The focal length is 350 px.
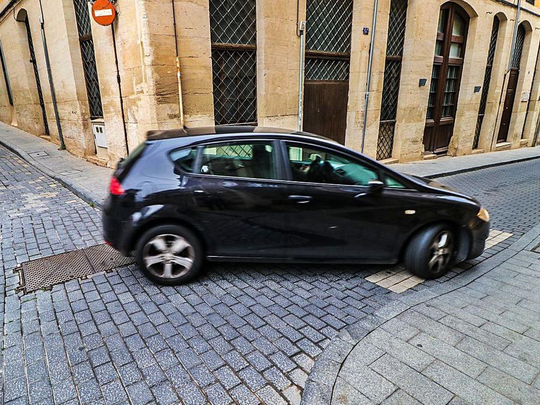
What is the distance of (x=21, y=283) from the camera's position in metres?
3.59

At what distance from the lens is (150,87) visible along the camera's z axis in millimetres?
7231

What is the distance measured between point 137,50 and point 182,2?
53.0 inches

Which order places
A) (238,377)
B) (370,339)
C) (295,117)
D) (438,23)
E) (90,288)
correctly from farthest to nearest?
(438,23) > (295,117) > (90,288) > (370,339) > (238,377)

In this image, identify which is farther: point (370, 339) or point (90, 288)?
point (90, 288)

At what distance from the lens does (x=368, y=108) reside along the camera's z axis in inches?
438

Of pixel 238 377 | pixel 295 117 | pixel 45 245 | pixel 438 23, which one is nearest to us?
pixel 238 377

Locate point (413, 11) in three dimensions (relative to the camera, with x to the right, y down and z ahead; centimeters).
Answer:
(443, -597, 1161)

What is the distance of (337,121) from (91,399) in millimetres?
9919

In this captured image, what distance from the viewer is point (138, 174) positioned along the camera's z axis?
3.59 meters

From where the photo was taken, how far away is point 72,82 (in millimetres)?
9633

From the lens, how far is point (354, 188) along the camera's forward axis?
3871 mm

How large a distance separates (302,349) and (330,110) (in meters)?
8.71

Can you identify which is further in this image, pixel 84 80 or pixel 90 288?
pixel 84 80

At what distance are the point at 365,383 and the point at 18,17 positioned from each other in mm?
15641

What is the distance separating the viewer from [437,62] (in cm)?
1352

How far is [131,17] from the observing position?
7.07 metres

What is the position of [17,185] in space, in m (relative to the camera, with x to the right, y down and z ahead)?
(-5.70, -0.39, 7.50)

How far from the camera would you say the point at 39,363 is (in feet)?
8.30

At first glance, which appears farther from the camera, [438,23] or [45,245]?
[438,23]

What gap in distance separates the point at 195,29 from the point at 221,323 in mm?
6555

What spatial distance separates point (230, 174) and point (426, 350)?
2.32 metres

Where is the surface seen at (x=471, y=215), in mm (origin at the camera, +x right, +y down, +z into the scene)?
(2266, 144, 4280)
